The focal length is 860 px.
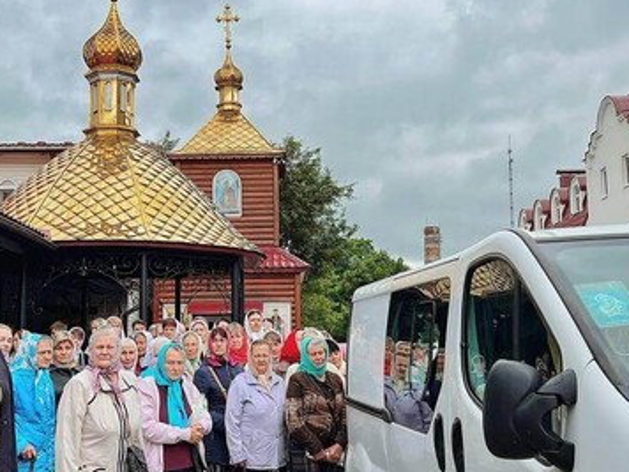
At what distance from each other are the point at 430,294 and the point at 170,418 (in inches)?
93.8

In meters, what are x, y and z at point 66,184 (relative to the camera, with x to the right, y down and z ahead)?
(-5.27, -1.09, 17.84)

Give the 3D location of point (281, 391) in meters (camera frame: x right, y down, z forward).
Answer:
(-0.26, 1.24, 6.81)

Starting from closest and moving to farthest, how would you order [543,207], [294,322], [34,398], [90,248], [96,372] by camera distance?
1. [96,372]
2. [34,398]
3. [90,248]
4. [294,322]
5. [543,207]

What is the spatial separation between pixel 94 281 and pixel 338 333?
39245 mm

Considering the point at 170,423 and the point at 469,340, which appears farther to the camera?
the point at 170,423

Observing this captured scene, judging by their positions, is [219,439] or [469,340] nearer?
[469,340]

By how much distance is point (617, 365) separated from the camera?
255 cm

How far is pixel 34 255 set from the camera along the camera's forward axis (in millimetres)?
16383

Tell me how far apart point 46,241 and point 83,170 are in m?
4.12

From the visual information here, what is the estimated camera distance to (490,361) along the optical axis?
11.5ft

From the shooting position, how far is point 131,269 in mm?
16570

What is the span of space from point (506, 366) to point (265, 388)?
4.21 meters

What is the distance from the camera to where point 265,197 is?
99.3 ft

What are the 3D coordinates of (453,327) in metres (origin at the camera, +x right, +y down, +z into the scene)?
(0.63, 0.42, 4.01)

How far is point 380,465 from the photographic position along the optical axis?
5135mm

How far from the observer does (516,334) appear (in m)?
3.25

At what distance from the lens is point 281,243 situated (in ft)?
135

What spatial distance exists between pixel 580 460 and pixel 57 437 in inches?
139

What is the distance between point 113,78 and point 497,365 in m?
19.5

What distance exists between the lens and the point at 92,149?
65.1 feet

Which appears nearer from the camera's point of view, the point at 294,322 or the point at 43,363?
the point at 43,363

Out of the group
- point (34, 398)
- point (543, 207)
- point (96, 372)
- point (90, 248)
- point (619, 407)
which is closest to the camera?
point (619, 407)
